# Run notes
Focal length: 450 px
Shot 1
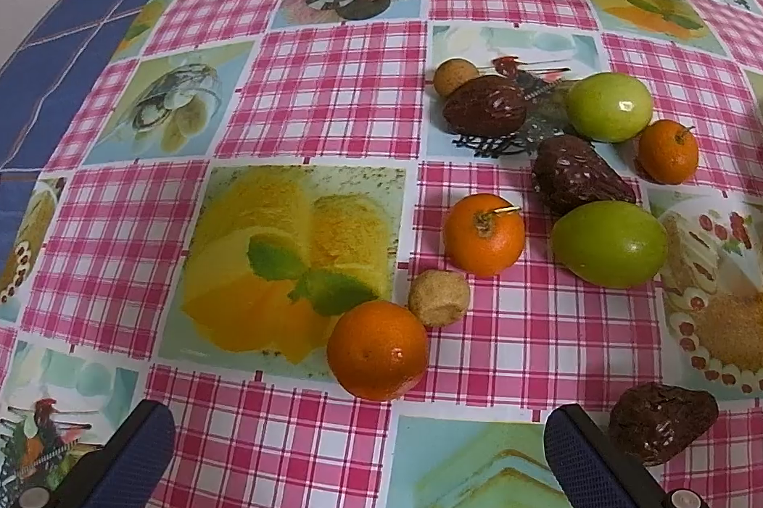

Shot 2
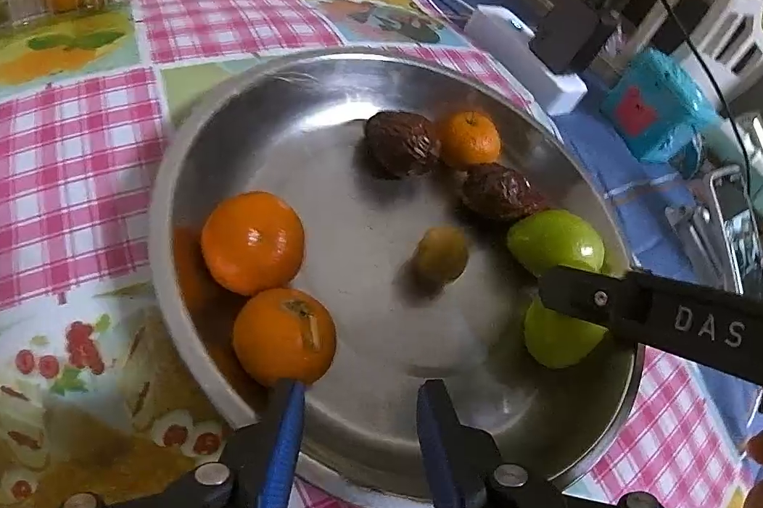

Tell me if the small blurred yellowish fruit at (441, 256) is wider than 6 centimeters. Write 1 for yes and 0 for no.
0
